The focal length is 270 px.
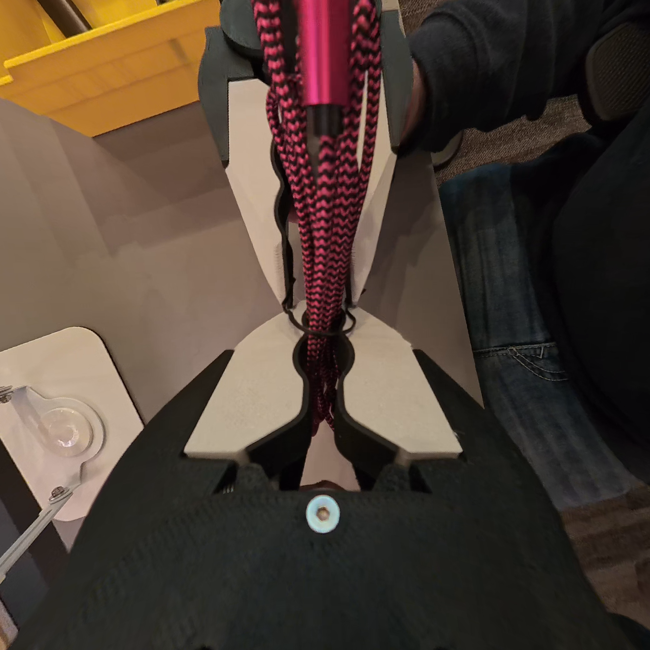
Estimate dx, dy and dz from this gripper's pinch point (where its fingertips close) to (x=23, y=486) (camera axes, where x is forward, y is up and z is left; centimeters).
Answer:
(20.4, -21.7, 38.4)

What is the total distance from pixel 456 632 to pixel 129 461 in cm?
6.7

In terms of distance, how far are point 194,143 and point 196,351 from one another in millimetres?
226

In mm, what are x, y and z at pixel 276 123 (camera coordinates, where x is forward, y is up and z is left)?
(80, 59, 14)

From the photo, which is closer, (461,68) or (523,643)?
(523,643)

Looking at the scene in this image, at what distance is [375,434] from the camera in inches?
2.61

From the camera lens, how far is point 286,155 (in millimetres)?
80

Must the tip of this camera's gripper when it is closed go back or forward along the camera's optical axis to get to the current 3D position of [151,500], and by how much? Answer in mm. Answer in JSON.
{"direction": "back", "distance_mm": 88}

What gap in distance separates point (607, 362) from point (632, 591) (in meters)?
1.870

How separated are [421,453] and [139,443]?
0.216 ft

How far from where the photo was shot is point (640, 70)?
0.730 feet

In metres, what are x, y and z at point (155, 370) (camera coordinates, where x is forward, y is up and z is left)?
(0.326, -0.055, 0.203)

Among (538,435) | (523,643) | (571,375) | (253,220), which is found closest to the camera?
(523,643)

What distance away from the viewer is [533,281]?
31.9 cm

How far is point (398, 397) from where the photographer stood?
0.076 metres

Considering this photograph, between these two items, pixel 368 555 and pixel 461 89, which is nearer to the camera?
pixel 368 555

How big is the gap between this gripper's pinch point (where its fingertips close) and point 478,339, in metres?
0.306

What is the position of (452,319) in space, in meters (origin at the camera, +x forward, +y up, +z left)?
(0.319, 0.006, -0.150)

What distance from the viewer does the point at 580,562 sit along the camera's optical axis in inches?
47.57

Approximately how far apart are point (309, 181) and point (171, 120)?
315mm

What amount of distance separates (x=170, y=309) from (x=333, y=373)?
0.890 feet

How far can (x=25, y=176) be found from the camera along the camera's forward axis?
0.952 ft

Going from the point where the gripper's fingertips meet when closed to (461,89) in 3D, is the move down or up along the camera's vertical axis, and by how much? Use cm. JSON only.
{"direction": "up", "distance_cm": 14.7}

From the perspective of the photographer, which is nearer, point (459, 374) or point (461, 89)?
point (461, 89)

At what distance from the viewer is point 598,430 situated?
32.0 centimetres

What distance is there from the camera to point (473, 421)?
0.228 ft

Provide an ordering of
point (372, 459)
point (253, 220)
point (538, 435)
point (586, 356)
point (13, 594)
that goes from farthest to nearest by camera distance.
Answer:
point (13, 594) → point (538, 435) → point (586, 356) → point (253, 220) → point (372, 459)
